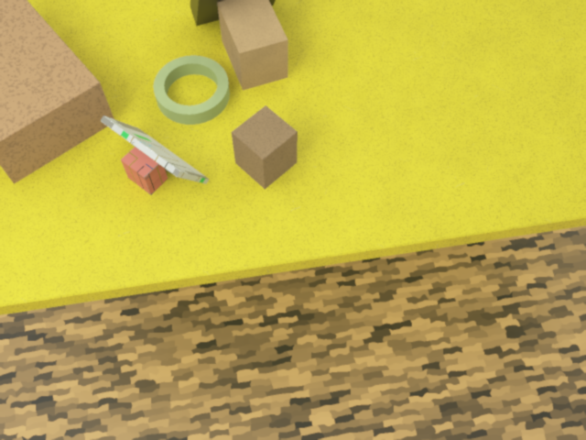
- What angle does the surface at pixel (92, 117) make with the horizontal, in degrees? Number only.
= 90
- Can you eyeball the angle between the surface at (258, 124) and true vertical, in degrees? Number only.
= 90
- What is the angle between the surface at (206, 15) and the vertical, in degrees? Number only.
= 29
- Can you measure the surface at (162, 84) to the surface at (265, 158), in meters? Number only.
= 0.221
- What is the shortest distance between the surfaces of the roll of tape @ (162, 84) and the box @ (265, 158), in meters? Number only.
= 0.077
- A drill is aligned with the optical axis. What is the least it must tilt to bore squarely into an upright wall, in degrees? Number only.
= 62
